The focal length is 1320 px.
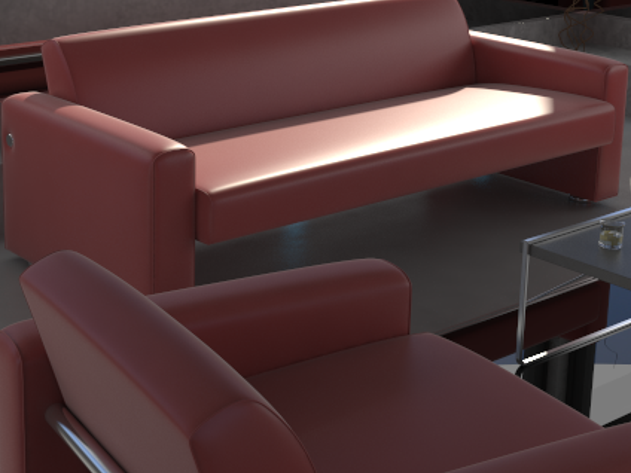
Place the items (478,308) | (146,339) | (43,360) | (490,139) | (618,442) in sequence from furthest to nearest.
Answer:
(490,139) → (478,308) → (43,360) → (618,442) → (146,339)

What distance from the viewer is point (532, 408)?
2957mm

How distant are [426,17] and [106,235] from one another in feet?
7.45

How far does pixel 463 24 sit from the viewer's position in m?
6.31

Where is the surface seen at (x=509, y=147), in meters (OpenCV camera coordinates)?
(0.78, -0.36, 5.37)

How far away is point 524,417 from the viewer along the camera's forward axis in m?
2.91

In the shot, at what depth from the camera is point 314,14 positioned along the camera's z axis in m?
5.74

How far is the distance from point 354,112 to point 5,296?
1670mm

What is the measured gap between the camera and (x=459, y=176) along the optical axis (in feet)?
17.1

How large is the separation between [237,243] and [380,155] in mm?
855

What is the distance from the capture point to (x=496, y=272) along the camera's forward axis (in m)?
5.23

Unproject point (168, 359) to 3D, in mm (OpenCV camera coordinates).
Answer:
(-250, 207, 2262)

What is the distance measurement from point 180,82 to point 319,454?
8.91ft

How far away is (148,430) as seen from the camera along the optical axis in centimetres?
231

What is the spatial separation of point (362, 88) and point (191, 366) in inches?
148

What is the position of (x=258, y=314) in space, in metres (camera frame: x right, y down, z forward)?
(-0.13, 0.18, 3.09)

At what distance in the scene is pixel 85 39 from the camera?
5011 millimetres

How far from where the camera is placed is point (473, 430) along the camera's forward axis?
285 cm

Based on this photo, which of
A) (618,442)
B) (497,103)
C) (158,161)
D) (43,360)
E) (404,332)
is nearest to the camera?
(618,442)

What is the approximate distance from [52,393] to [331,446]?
0.61m

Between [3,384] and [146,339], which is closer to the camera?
[146,339]

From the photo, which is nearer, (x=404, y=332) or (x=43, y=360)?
(x=43, y=360)

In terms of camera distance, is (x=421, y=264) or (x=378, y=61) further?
(x=378, y=61)
